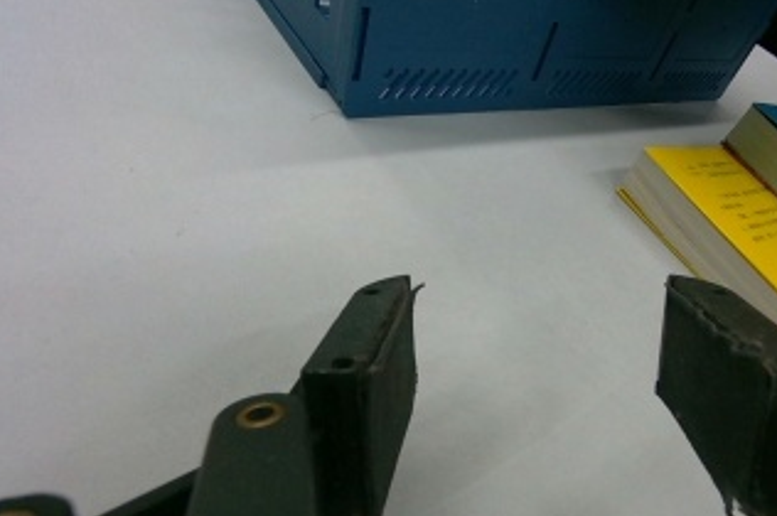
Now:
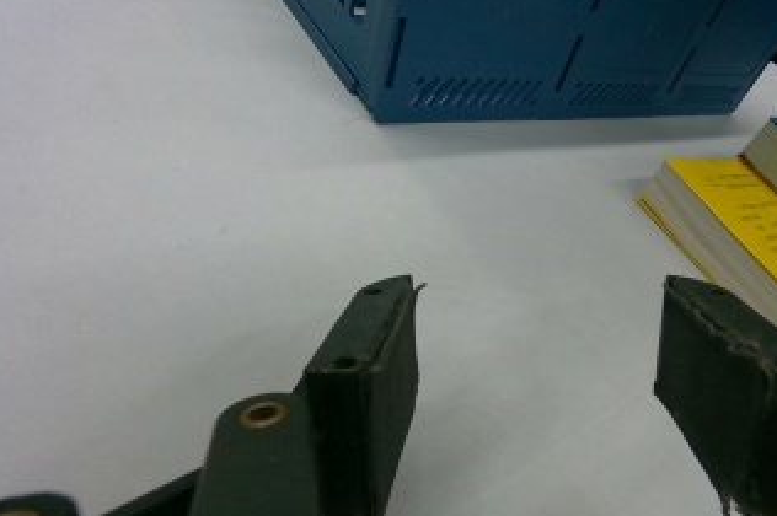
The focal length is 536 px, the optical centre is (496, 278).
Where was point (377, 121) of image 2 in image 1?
[346, 115]
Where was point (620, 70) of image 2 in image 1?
[599, 57]
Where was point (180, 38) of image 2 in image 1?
[141, 33]
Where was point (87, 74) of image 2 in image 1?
[38, 73]
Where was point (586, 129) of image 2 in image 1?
[566, 118]
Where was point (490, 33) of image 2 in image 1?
[460, 21]
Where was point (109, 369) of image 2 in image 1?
[52, 382]
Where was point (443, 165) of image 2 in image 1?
[415, 160]
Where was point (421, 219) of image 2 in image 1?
[390, 216]
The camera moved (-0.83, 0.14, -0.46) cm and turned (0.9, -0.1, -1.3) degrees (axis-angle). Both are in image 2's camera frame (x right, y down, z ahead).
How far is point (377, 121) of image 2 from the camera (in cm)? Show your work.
Same point in image 1: (346, 115)
Lens distortion: small
With the camera's turn undone = (346, 115) rotated by (-0.9, 0.1, 1.3) degrees = (351, 121)
Parallax in x = 351 - 377 = -26 px
Pixels from centre = 351 - 496 = -145 px
Depth = (focal length · move right - pixels from centre · move ahead) / parallax = (536 · (-0.83) - (-145) · (-0.46)) / (-26) = (-444.88 - 66.7) / (-26) = -511.58 / (-26) = 19.7 cm
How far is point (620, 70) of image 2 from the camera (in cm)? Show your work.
Same point in image 1: (599, 57)
Lens distortion: small
With the camera's turn undone = (599, 57) rotated by (-0.9, 0.1, 1.3) degrees = (604, 69)
Parallax in x = 604 - 620 = -16 px
Pixels from centre = 604 - 496 = 108 px
Depth = (focal length · move right - pixels from centre · move ahead) / parallax = (536 · (-0.83) - 108 · (-0.46)) / (-16) = (-444.88 - (-49.68)) / (-16) = -395.2 / (-16) = 24.7 cm
